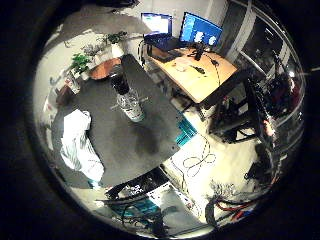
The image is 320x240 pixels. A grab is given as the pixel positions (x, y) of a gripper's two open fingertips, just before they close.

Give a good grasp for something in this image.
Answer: [[108, 87], [131, 76]]

